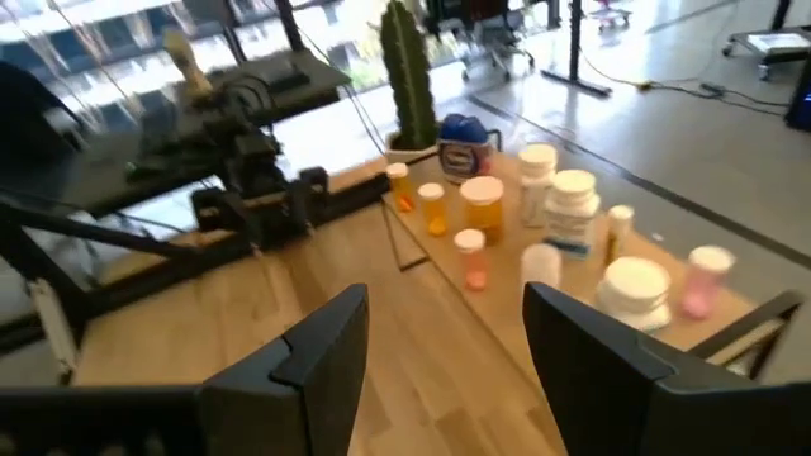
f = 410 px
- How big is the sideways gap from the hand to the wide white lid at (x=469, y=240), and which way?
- right: 4.1 centimetres
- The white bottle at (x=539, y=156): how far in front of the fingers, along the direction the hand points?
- 32.7 centimetres
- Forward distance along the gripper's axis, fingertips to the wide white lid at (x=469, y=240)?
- 26.0 centimetres
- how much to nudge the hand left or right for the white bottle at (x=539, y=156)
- right: 11.8 centimetres
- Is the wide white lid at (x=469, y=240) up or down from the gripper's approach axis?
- down
